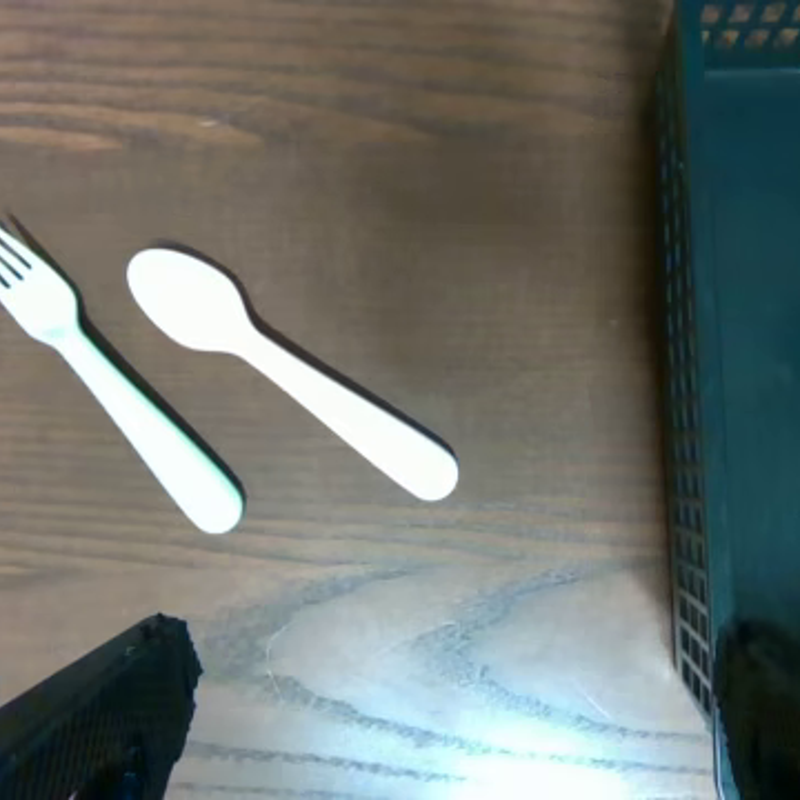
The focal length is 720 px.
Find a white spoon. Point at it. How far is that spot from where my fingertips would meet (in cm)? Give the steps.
Where the fingertips would meet: at (440, 656), depth ≈ 9.5 cm
White spoon: at (187, 296), depth ≈ 30.3 cm
Ahead = object depth − fingertip depth = 30.3 − 9.5 = 20.8 cm
Right of the fingertips ≈ -10.8 cm
Down from the fingertips ≈ -7.8 cm
Straight-line distance = √(ahead² + right² + down²) = √(20.8² + (-10.8)² + (-7.8)²) = 24.7 cm
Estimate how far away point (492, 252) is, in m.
0.307
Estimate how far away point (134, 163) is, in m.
0.310
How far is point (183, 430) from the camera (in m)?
0.302
